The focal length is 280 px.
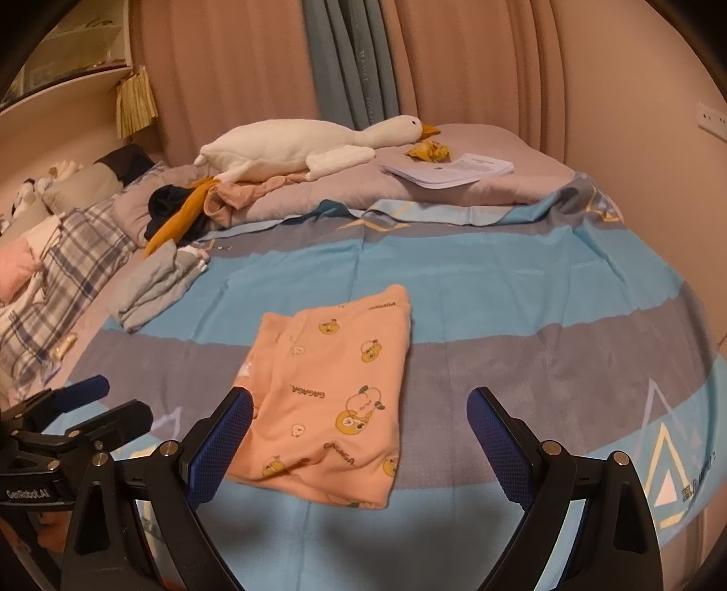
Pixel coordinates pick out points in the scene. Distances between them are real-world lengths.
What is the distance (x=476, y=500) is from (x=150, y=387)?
0.430 metres

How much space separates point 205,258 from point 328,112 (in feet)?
3.329

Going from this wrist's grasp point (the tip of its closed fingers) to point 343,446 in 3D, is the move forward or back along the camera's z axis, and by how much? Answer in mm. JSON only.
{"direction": "forward", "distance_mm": 73}

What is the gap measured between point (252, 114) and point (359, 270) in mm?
1294

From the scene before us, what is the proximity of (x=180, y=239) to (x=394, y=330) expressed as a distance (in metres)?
0.683

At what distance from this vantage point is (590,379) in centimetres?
22.7

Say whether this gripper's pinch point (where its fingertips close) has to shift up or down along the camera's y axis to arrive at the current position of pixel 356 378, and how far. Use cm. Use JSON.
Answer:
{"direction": "down", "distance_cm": 2.7}

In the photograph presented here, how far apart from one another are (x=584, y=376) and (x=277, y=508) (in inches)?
13.28

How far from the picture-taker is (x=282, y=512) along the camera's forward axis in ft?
0.630

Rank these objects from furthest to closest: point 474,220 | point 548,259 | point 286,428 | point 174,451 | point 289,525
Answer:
point 474,220 → point 548,259 → point 286,428 → point 289,525 → point 174,451

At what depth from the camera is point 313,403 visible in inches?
9.98

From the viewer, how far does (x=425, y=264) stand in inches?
16.73

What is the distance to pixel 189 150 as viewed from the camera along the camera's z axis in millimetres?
1216

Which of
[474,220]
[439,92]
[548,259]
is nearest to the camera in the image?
[548,259]

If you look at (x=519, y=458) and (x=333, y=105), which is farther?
(x=333, y=105)

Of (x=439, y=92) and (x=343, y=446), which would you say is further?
(x=439, y=92)

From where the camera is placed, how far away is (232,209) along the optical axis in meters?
0.684

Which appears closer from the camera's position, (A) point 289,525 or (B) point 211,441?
(B) point 211,441

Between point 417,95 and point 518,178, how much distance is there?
85.1 centimetres

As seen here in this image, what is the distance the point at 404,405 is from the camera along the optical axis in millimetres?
260

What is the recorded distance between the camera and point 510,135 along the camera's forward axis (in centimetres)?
90.8

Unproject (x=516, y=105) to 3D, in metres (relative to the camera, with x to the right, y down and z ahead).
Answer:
(0.755, -1.013, 0.934)

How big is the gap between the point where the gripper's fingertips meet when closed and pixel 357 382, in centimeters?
13.4

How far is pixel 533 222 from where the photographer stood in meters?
0.483

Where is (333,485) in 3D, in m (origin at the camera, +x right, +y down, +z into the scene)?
(-0.023, 0.140, 0.197)

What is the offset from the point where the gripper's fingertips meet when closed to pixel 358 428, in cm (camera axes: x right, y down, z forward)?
(-0.4, 6.1, 9.3)

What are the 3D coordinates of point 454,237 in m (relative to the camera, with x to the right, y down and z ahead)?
(0.165, -0.136, 0.472)
